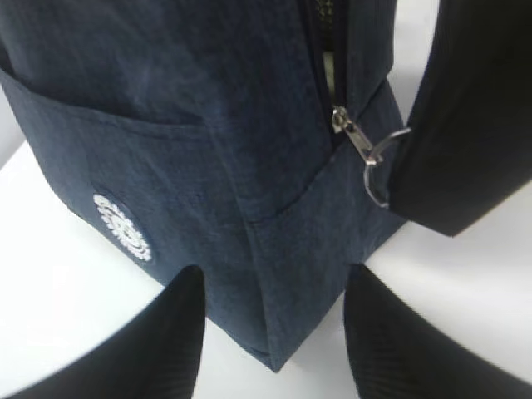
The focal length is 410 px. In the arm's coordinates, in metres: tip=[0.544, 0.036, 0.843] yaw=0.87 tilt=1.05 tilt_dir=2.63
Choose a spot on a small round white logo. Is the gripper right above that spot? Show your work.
Small round white logo: at (120, 226)
Where the gripper would land: (335, 373)
Error right in the image: about -0.087 m
Error up in the image: about 0.058 m
Image right, in the arm's axes = (cos(yaw), sin(yaw)) = (cos(0.87), sin(0.87)) = (0.645, 0.764)
Image up, in the arm's axes = (-sin(yaw), cos(yaw)) = (-0.764, 0.645)
Move = error right * image right + error up * image up = -0.087 * (0.645, 0.764) + 0.058 * (-0.764, 0.645) = (-0.100, -0.029) m
Target = tip + move = (0.544, 0.036) + (-0.100, -0.029) = (0.444, 0.007) m
Distance to move = sqrt((-0.100)^2 + (-0.029)^2) = 0.104 m
Lined up (within 0.02 m)? 0.104 >= 0.02, so no
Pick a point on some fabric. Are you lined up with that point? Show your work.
Fabric: at (176, 111)
Where the gripper would land: (335, 373)
Error right in the image: about -0.016 m
Error up in the image: about 0.040 m
Image right, in the arm's axes = (cos(yaw), sin(yaw)) = (cos(0.87), sin(0.87)) = (0.645, 0.764)
Image up, in the arm's axes = (-sin(yaw), cos(yaw)) = (-0.764, 0.645)
Move = error right * image right + error up * image up = -0.016 * (0.645, 0.764) + 0.040 * (-0.764, 0.645) = (-0.041, 0.014) m
Target = tip + move = (0.544, 0.036) + (-0.041, 0.014) = (0.503, 0.050) m
Distance to move = sqrt((-0.041)^2 + 0.014^2) = 0.043 m
Lined up (within 0.02 m)? 0.043 >= 0.02, so no
